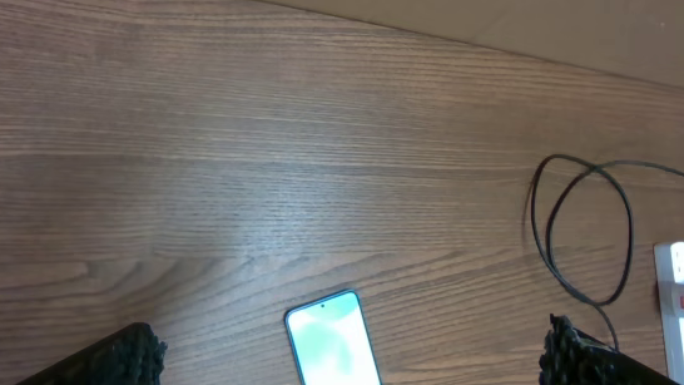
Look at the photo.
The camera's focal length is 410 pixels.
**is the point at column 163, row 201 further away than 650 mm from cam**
no

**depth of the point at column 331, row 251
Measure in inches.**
~16.2 in

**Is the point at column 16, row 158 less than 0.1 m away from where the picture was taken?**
no

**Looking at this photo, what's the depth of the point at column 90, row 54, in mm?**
~355 mm

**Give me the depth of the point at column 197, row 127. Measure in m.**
~0.379 m

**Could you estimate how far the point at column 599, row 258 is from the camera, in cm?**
~55.0 cm

